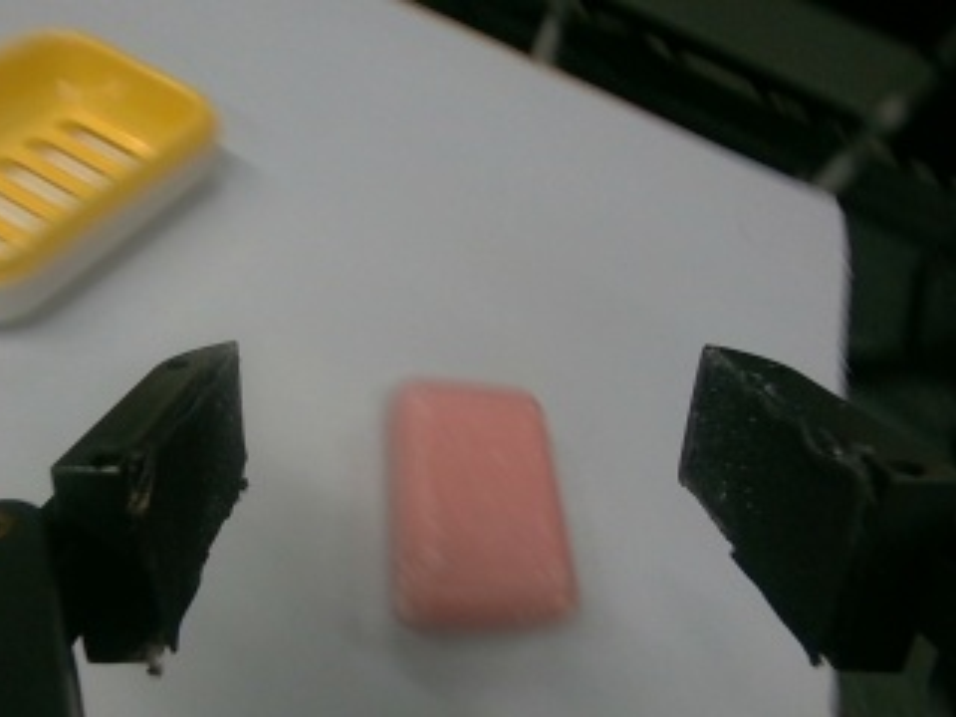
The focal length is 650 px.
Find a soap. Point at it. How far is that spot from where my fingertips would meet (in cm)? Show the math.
Where the fingertips would meet: pixel (450, 396), depth ≈ 11.2 cm
Soap: pixel (482, 503), depth ≈ 19.7 cm
Ahead = object depth - fingertip depth = 19.7 - 11.2 = 8.5 cm
Right of the fingertips ≈ 1.6 cm
Down from the fingertips ≈ 3.7 cm
Distance = sqrt(ahead^2 + right^2 + down^2) = sqrt(8.5^2 + 1.6^2 + 3.7^2) = 9.4 cm
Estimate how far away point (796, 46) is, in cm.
149.8
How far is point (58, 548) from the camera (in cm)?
6.7
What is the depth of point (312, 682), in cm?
18.4
